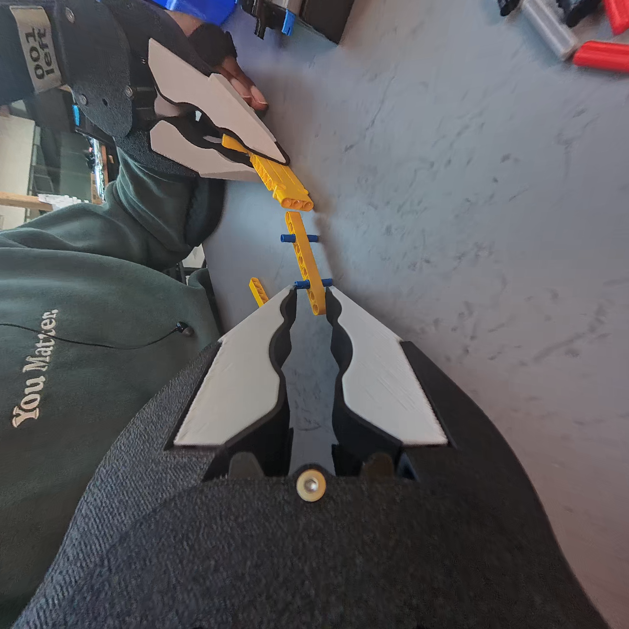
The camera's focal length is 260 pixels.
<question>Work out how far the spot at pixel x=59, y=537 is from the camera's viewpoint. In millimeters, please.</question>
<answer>204 mm</answer>
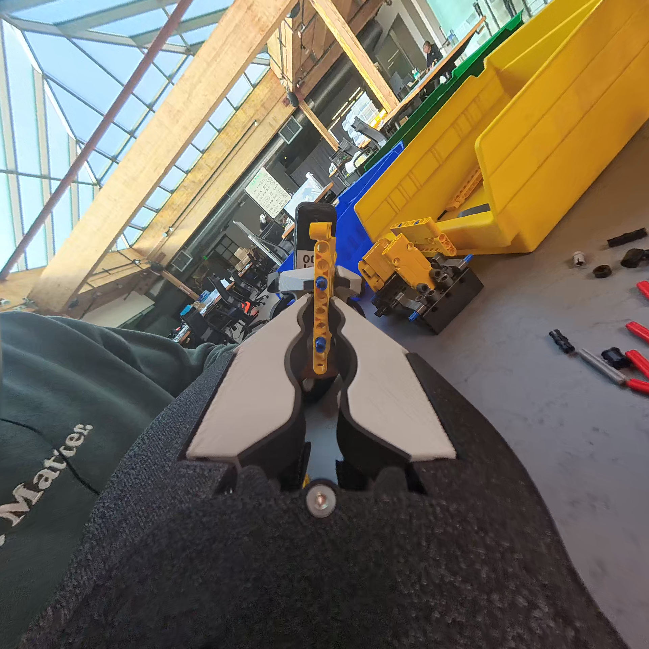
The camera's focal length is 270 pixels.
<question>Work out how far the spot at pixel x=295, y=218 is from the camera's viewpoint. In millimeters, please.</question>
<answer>291 mm</answer>
